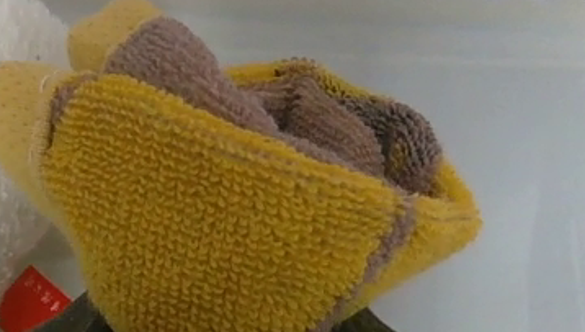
<question>Depth reading at the spot at pixel [180, 210]? [centimeters] Tell me briefly.</question>
<answer>8.9 centimetres or so.</answer>
<question>Is it the spot at pixel [340, 25] or the spot at pixel [335, 228] that's farther from the camera? Tell me briefly.</question>
<answer>The spot at pixel [340, 25] is deeper.</answer>
<question>Estimate how far from the lens the spot at pixel [144, 190] is. [centimeters] Tell me briefly.</question>
<answer>Approximately 9.0 centimetres.</answer>
<question>the depth at the spot at pixel [456, 120]? [centimeters] Tell me briefly.</question>
<answer>About 20.3 centimetres.</answer>
<question>What's the camera depth reading for the spot at pixel [322, 5]? [centimeters] Tell me briefly.</question>
<answer>That's 19.3 centimetres.</answer>
<question>Tell me the distance from the viewpoint to the spot at pixel [386, 308]. [centimeters] Tell me briefly.</question>
<answer>It's roughly 19.4 centimetres from the lens.</answer>
<question>How much distance lies between the spot at pixel [456, 120] and the spot at pixel [144, 190], point to point? [centimeters] Tell me briefly.</question>
<answer>Estimated: 13.2 centimetres.</answer>
